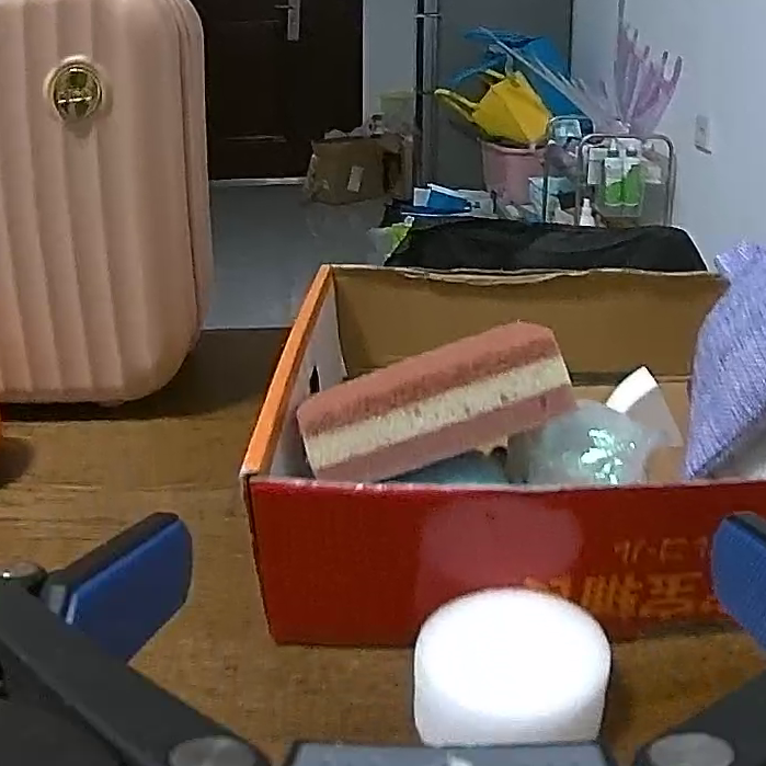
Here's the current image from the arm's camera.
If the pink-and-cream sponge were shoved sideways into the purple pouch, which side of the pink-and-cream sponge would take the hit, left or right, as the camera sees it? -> right
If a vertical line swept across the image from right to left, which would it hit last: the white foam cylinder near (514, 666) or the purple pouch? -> the white foam cylinder
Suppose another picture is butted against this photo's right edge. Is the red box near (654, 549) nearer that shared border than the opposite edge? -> yes
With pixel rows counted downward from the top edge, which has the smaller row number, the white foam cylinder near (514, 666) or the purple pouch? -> the purple pouch
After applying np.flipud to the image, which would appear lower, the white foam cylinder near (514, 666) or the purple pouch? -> the purple pouch
